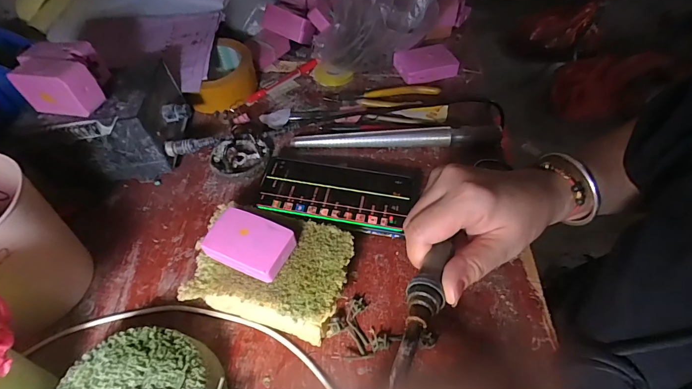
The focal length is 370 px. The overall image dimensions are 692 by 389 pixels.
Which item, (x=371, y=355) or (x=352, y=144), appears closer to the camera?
(x=371, y=355)

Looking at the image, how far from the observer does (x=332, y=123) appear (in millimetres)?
486

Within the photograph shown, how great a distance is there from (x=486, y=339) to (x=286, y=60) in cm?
47.2

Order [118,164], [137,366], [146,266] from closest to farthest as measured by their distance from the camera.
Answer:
1. [137,366]
2. [146,266]
3. [118,164]

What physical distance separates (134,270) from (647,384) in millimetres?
390

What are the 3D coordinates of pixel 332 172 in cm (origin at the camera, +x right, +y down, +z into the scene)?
(-1.5, -2.4, 40.7)

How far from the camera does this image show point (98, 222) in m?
0.394

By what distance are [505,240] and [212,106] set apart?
1.332 ft

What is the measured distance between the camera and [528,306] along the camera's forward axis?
329mm

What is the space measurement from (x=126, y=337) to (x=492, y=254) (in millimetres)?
267

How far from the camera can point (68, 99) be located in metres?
0.353

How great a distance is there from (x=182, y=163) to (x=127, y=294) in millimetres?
166

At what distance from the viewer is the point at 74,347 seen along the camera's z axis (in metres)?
0.309

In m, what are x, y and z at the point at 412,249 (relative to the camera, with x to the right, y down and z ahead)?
(0.045, 0.037, 0.254)

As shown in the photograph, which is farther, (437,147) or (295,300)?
(437,147)

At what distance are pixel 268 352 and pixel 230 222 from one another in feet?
0.364

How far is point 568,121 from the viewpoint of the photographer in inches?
68.16

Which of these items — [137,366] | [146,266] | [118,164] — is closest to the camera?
[137,366]

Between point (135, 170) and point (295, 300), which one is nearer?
point (295, 300)

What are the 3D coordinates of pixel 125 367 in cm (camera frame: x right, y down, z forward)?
(-15.4, 12.0, 25.7)

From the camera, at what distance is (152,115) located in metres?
0.396

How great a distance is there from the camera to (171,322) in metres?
0.323

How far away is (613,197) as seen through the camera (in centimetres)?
33.7
